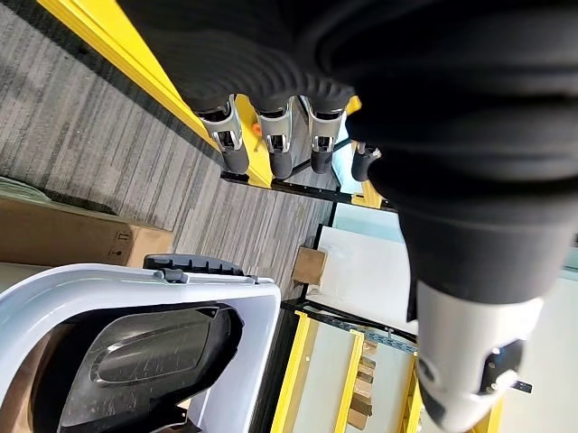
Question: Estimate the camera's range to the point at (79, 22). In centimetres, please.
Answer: 42.1

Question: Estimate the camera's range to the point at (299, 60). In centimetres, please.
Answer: 7.0

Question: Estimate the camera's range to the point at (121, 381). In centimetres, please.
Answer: 29.6

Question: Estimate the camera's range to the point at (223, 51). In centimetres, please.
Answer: 7.3

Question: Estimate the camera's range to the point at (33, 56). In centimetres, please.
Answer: 50.8

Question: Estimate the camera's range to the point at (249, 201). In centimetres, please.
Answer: 122.7

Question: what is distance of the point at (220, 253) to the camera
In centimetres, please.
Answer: 107.4

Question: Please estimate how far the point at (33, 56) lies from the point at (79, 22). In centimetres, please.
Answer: 17.4

